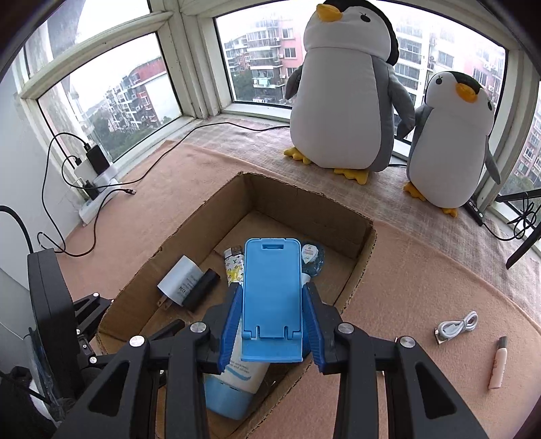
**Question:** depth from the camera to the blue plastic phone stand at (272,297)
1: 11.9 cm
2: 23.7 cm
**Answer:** 1

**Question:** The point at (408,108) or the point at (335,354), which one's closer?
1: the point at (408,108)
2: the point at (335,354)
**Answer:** 2

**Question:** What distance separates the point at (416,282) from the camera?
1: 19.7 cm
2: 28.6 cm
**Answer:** 1

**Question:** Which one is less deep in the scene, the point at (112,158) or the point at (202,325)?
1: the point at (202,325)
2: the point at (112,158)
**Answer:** 1

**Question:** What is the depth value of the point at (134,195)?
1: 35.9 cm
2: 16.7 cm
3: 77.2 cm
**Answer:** 1

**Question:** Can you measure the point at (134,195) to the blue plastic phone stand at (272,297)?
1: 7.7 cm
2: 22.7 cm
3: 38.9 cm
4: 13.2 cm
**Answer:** 3

